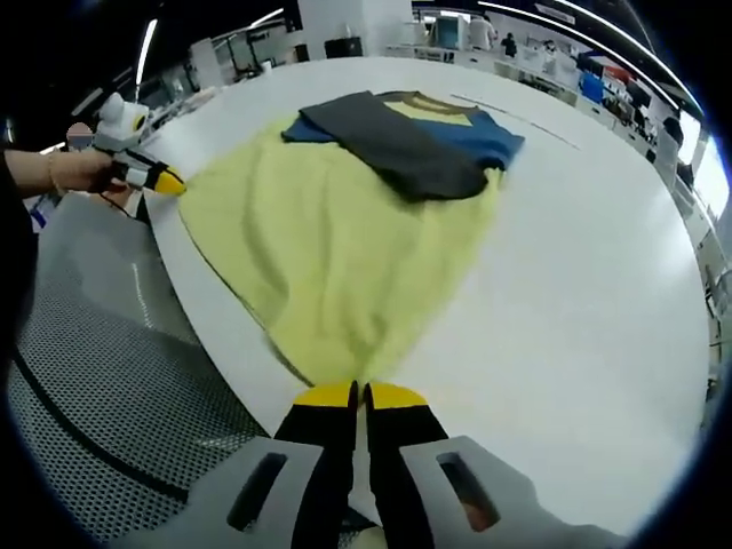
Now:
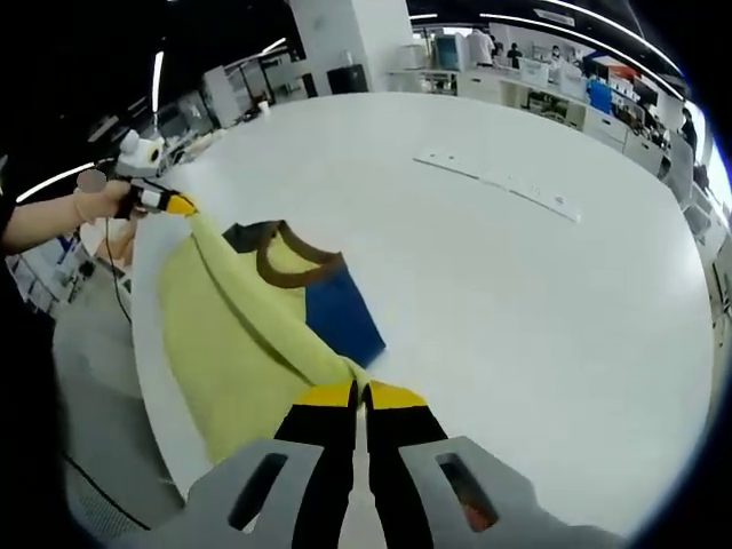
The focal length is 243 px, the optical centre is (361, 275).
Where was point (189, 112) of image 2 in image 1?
[171, 86]
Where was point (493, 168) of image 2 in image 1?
[514, 110]
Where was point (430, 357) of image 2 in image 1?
[525, 188]
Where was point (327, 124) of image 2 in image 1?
[352, 72]
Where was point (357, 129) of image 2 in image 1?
[387, 76]
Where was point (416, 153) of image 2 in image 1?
[451, 92]
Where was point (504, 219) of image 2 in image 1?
[534, 135]
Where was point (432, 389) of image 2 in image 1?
[537, 205]
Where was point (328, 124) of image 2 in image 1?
[353, 72]
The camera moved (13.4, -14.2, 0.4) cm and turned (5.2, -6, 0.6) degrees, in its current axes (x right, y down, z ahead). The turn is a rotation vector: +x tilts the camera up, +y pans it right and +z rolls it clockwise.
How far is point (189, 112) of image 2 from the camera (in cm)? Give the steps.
Match in image 1: (171, 86)
Lens distortion: too large to triangulate
Estimated depth: about 380.0 cm
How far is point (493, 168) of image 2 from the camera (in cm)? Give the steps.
Match in image 1: (514, 110)
Lens distortion: too large to triangulate
Estimated depth: about 33.4 cm
